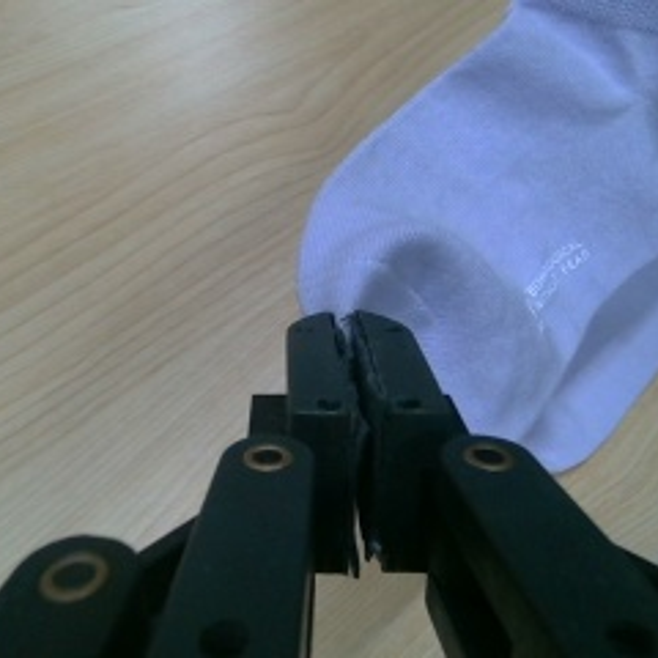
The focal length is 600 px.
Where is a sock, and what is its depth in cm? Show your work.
Pixel: (538, 176)
Opposite edges: (435, 82), (649, 263)
Apparent span = √((649 - 435)² + (263 - 82)²) = 280 px
Real span ≈ 7.6 cm
Depth = focal length × real span / apparent span = 600 × 7.6 / 280 = 16.3 cm
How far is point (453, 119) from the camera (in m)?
0.153
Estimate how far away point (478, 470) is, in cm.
6.9
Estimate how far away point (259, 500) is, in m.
0.064
